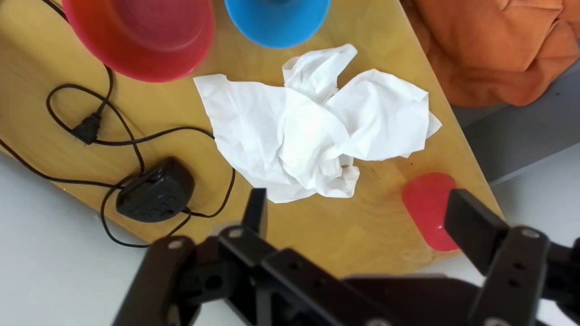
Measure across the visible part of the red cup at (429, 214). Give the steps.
Physical size ≈ 9.8 cm
Endpoints: (428, 173), (430, 247)
Size in pixels = sqrt((430 - 428)^2 + (247 - 173)^2) = 74 px
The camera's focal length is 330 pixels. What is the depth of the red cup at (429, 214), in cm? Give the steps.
Depth = focal length * physical size / size in pixels = 330 * 9.8 / 74 = 43.7 cm
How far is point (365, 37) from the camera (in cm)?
33.9
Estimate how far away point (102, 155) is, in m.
0.423
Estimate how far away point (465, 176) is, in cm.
46.2
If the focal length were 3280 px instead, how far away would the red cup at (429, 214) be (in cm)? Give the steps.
Depth = focal length * physical size / size in pixels = 3280 * 9.8 / 74 = 434.4 cm
